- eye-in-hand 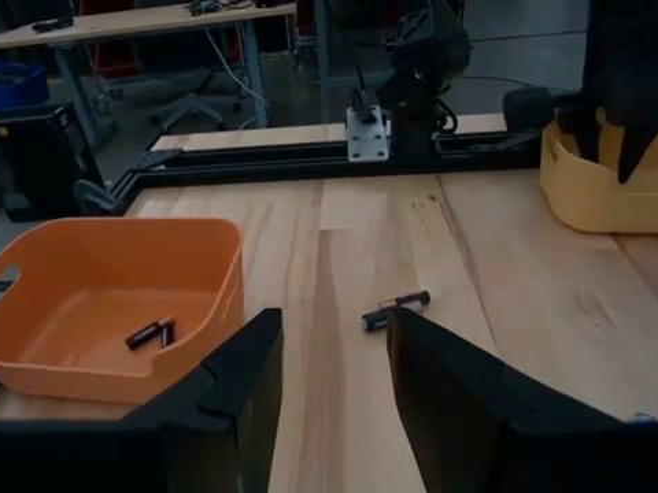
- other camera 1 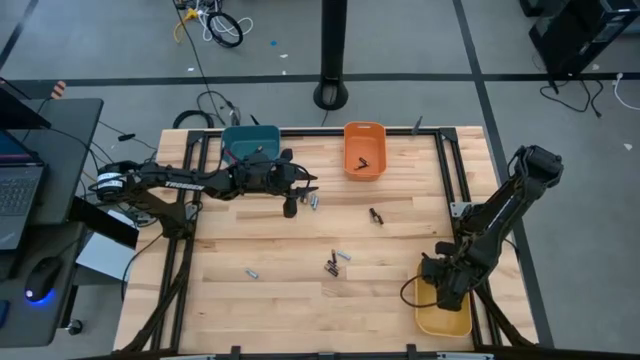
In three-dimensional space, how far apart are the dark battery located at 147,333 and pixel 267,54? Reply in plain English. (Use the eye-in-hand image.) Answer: Straight-line distance, the dark battery located at 147,333 to pixel 267,54: 3790 millimeters.
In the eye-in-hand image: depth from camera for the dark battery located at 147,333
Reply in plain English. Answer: The distance between the camera and the dark battery located at 147,333 comes out to 354 millimeters.
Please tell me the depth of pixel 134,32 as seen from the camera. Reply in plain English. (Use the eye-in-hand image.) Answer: Pixel 134,32 appears at a camera distance of 2356 millimeters.
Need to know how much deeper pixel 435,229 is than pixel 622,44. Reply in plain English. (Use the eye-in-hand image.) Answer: Compared with pixel 622,44, pixel 435,229 is farther from the lens by 88 millimeters.
